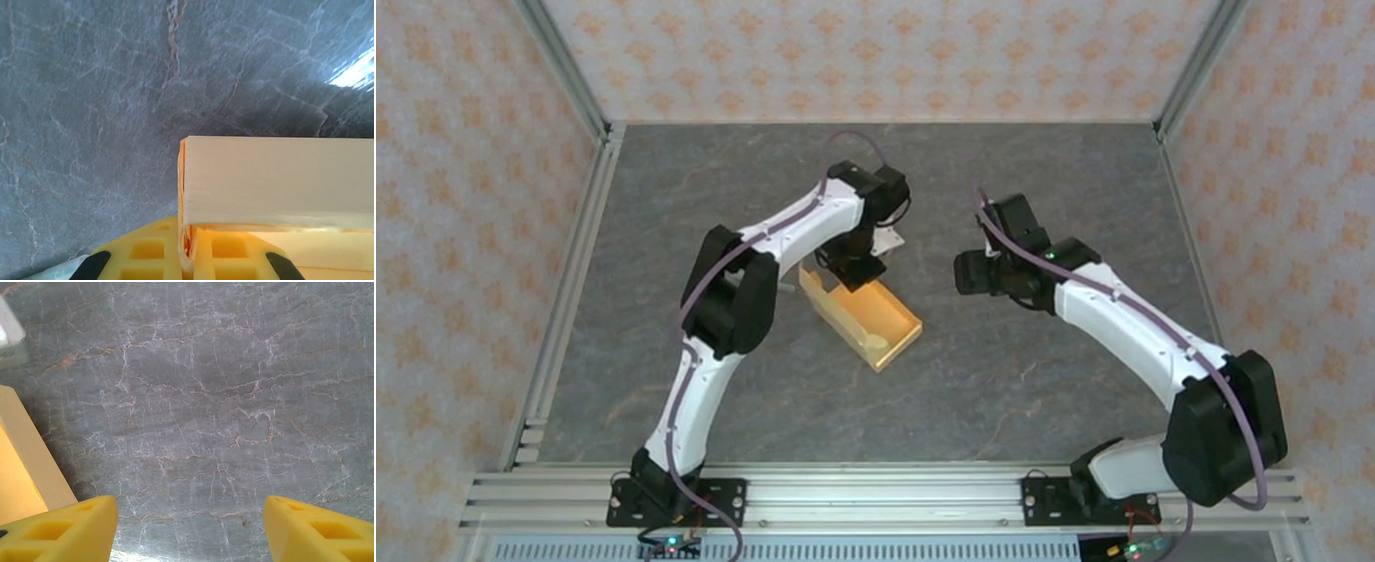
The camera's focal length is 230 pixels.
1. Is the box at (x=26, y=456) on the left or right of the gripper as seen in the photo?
left
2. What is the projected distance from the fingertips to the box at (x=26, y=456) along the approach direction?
9.0 cm
